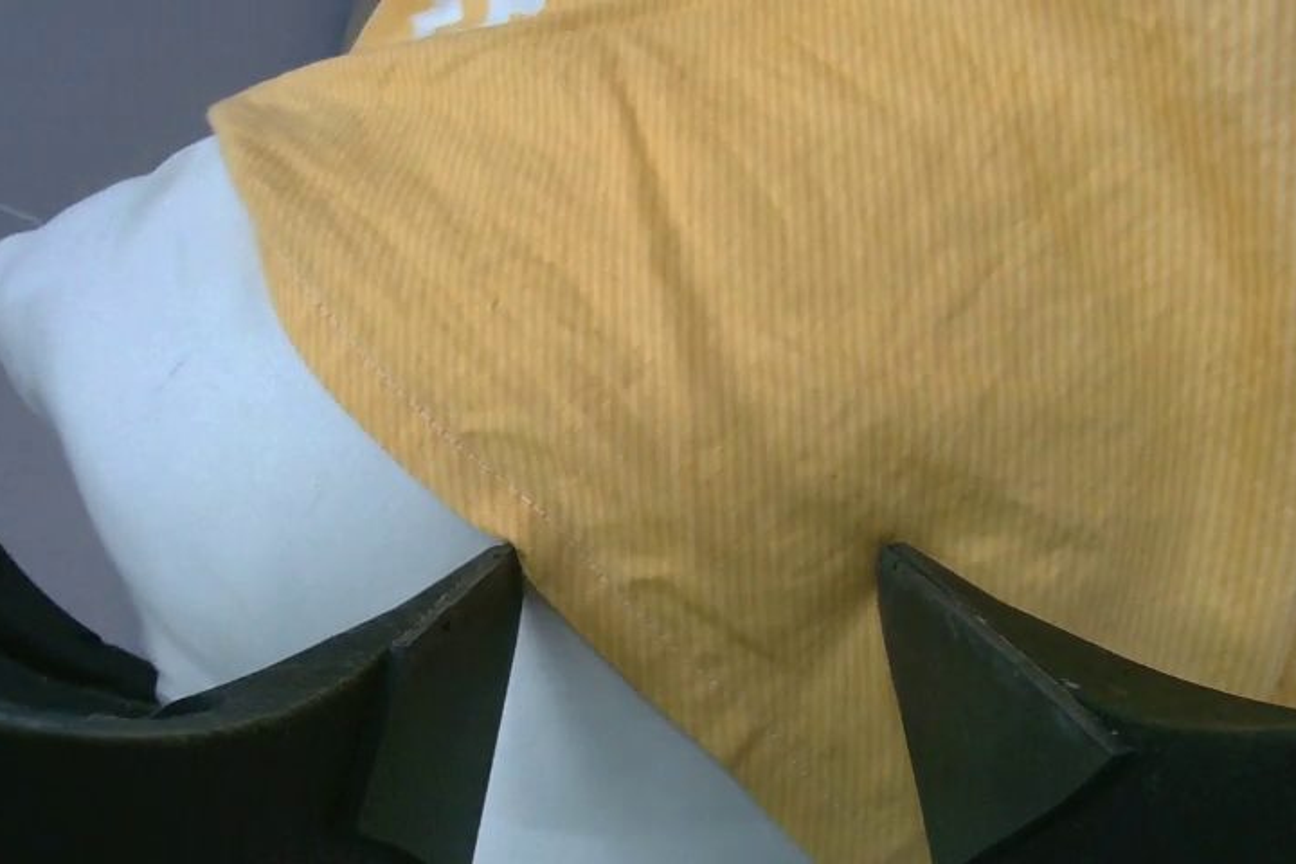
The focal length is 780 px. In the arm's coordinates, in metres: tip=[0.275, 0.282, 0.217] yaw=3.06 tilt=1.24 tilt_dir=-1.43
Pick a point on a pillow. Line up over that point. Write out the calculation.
Pillow: pixel (202, 432)
Going straight down, the gripper lands at: (699, 581)
Offset right in the image ≈ -0.094 m
Offset up in the image ≈ 0.032 m
Image right, in the arm's axes = (cos(yaw), sin(yaw)) = (cos(3.06), sin(3.06)) = (-0.997, 0.082)
Image up, in the arm's axes = (-sin(yaw), cos(yaw)) = (-0.082, -0.997)
Move = offset right × image right + offset up × image up = -0.094 × (-0.997, 0.082) + 0.032 × (-0.082, -0.997) = (0.091, -0.040) m
Goal = tip + move = (0.275, 0.282) + (0.091, -0.040) = (0.366, 0.242) m
Distance to move = √(0.091² + (-0.040)²) = 0.099 m
Lined up before moving (within 0.02 m)? 0.099 ≥ 0.02, so no
